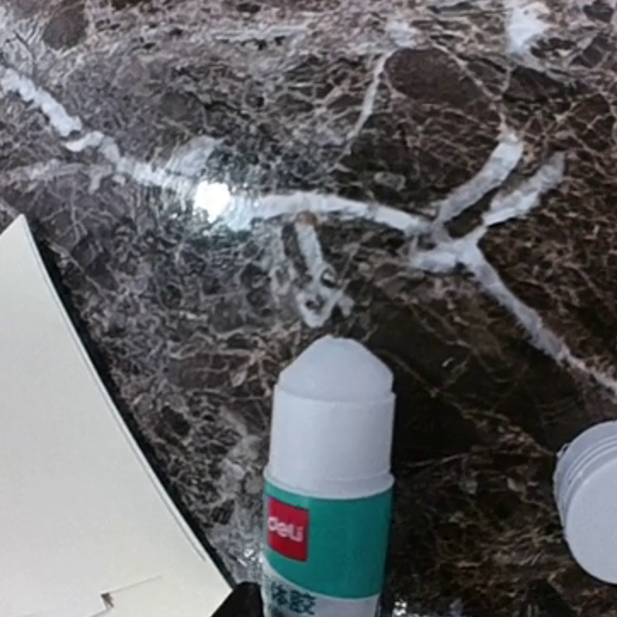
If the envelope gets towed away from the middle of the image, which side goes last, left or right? Right.
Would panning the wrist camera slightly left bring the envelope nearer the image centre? Yes.
